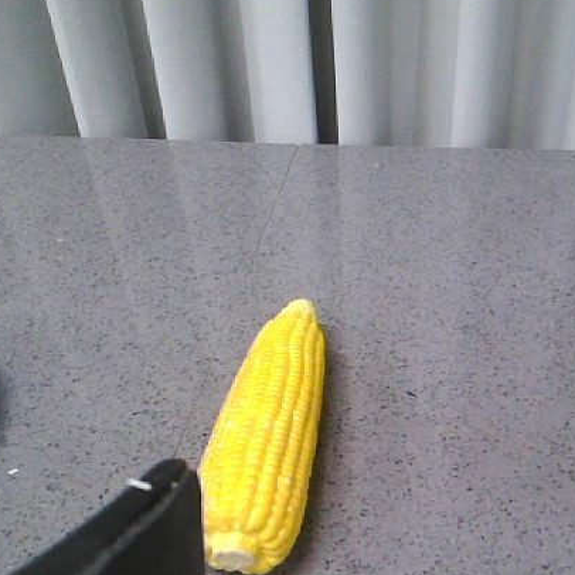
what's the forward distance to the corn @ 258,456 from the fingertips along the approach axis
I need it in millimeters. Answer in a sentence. The axial distance from the jaws to the corn @ 258,456 is 167 mm.
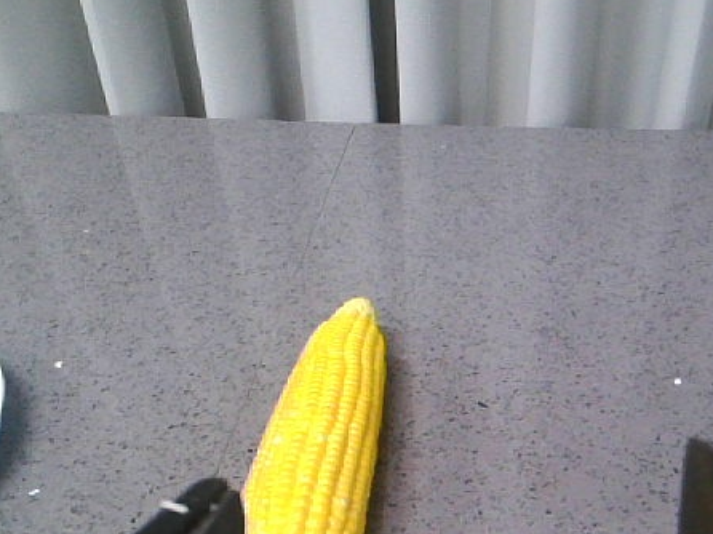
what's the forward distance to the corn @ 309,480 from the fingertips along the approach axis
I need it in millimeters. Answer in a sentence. The axial distance from the jaws to the corn @ 309,480 is 167 mm.
